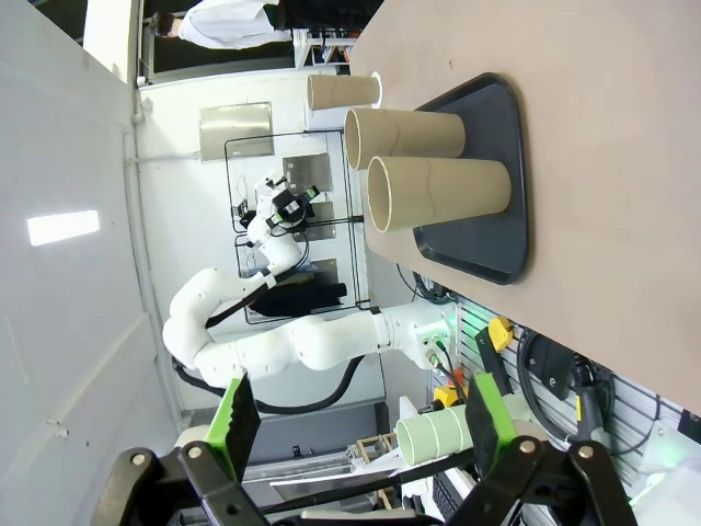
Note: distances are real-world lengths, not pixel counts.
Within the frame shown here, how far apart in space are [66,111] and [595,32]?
10.926ft

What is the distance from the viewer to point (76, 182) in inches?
99.87

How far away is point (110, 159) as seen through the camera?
3221mm

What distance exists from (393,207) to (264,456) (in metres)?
5.018

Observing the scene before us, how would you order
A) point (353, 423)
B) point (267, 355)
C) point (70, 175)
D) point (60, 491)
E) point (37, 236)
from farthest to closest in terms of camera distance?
1. point (353, 423)
2. point (70, 175)
3. point (37, 236)
4. point (60, 491)
5. point (267, 355)

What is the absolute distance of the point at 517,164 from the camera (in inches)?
16.51

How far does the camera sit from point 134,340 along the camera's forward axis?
3.399 meters

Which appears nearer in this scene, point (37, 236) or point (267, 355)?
point (267, 355)

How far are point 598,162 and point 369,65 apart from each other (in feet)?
2.405

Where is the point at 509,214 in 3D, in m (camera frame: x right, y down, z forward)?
(0.191, -0.072, 0.455)

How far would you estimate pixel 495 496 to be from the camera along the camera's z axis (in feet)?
0.258

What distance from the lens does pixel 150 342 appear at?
384.1 centimetres

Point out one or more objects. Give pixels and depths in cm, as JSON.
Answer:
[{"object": "cups", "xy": [439, 193], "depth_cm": 41.4}]

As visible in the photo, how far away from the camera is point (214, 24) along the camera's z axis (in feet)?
6.507

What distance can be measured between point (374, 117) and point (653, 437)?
0.555 meters

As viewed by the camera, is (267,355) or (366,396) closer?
(267,355)

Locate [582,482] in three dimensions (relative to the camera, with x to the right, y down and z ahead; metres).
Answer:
(0.059, 0.054, 0.080)

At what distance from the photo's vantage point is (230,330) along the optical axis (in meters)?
4.213
